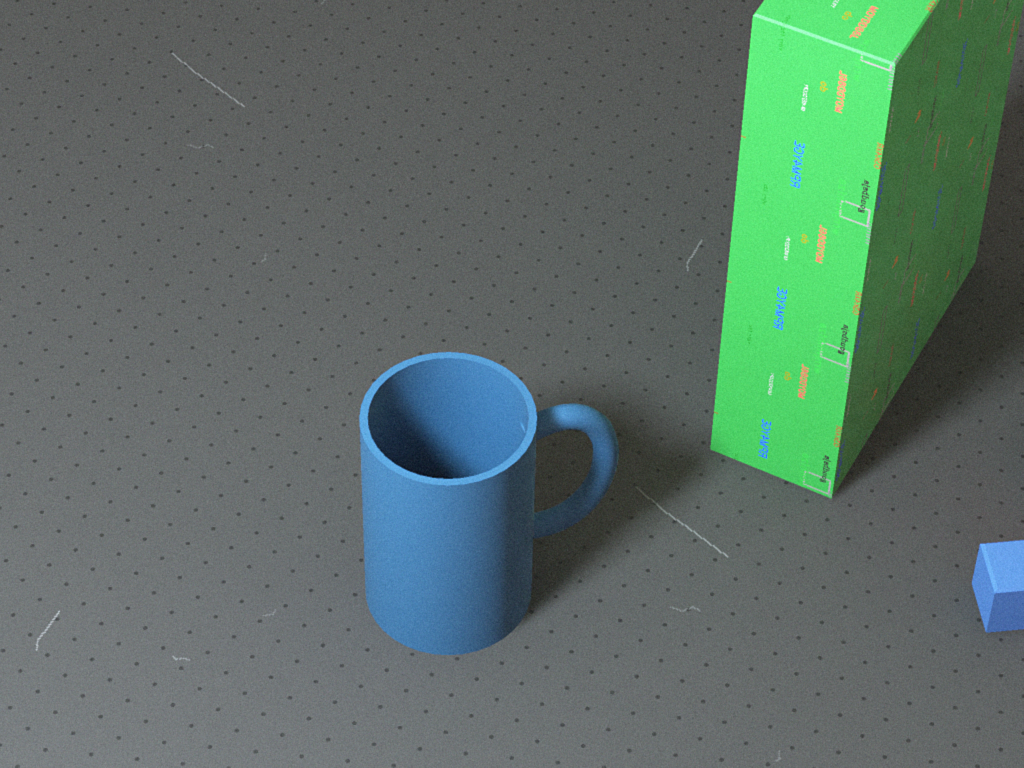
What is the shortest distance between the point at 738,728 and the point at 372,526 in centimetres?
15.9

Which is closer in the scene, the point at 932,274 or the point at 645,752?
the point at 645,752

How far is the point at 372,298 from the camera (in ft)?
4.210

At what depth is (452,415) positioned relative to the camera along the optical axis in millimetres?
1146

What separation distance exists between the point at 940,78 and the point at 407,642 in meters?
0.296

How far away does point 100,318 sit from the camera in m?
1.273

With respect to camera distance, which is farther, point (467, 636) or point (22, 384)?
point (22, 384)

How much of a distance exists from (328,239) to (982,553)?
0.327 metres

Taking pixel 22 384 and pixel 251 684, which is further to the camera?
pixel 22 384

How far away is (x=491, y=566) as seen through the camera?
44.19 inches

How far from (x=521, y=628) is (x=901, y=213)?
21.8 centimetres

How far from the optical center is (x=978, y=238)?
128.9 centimetres

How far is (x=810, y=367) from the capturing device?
116.4 cm

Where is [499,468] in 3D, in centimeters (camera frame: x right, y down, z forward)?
(-0.5, 3.1, 108.6)

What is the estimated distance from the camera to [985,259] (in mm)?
1304

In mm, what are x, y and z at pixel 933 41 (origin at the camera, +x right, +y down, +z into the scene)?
(152, -123, 1076)

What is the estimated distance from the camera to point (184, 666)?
3.775 feet
